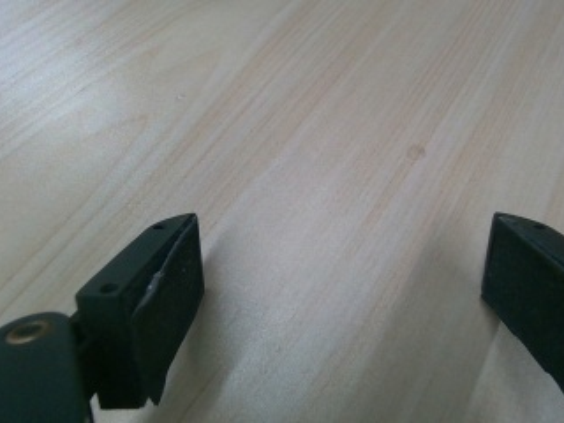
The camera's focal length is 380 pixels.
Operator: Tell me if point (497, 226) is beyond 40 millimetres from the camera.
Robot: yes
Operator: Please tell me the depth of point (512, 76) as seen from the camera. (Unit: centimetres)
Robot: Its depth is about 14.1 centimetres.
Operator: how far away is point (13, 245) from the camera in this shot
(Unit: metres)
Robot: 0.115 metres or so.
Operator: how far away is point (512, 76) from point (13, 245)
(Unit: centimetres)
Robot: Roughly 18.0 centimetres.
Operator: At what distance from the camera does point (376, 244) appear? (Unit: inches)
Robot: It's about 4.3 inches away.
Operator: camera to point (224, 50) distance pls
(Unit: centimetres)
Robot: Its depth is about 15.3 centimetres.
